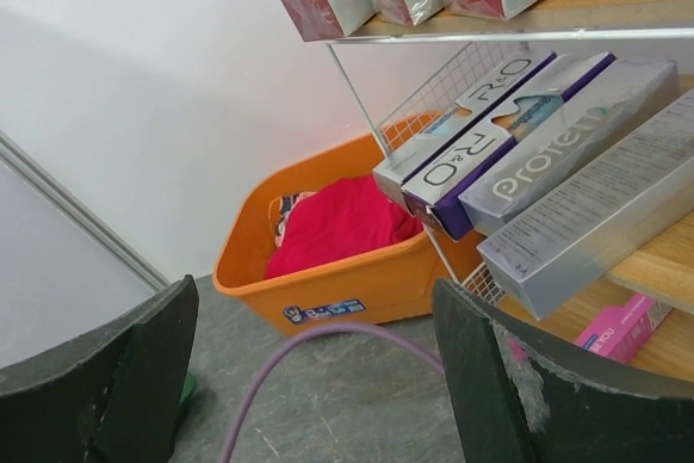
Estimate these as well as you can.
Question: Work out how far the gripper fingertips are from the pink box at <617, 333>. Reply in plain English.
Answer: Distance from the fingertips to the pink box at <617, 333>: 41.6 centimetres.

